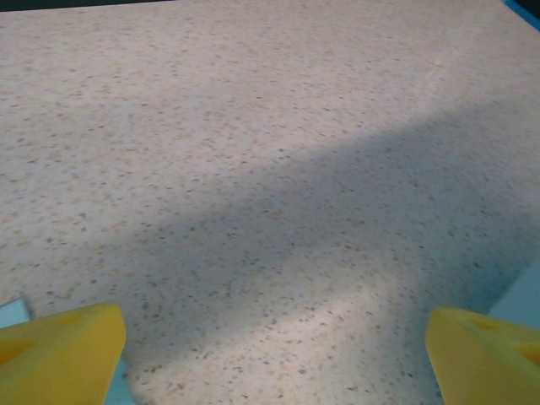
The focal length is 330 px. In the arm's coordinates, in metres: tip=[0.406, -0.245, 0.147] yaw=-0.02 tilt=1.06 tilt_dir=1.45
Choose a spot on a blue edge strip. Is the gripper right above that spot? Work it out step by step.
Blue edge strip: at (13, 312)
Spot straight below the gripper: (235, 372)
Gap right in the image ≈ -0.139 m
Gap up in the image ≈ 0.028 m
Image right, in the arm's axes = (cos(yaw), sin(yaw)) = (cos(-0.02), sin(-0.02)) = (1.000, -0.020)
Image up, in the arm's axes = (-sin(yaw), cos(yaw)) = (0.020, 1.000)
Move = gap right × image right + gap up × image up = -0.139 × (1.000, -0.020) + 0.028 × (0.020, 1.000) = (-0.138, 0.031) m
New position = tip + move = (0.406, -0.245) + (-0.138, 0.031) = (0.268, -0.214) m
Distance to move = √((-0.138)² + 0.031²) = 0.141 m
Lined up (within 0.02 m)? 0.141 ≥ 0.02, so no
